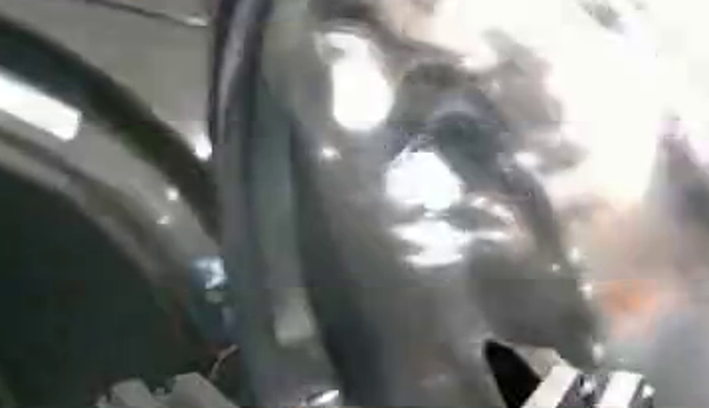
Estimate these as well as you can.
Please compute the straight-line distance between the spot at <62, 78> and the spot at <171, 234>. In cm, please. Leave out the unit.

14.0

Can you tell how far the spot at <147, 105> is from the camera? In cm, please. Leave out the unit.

52.7

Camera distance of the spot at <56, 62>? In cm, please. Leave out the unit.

47.2

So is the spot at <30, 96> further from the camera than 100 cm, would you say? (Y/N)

N.

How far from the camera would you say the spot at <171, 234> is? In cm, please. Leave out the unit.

50.4

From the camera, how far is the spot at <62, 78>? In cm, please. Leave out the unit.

47.5

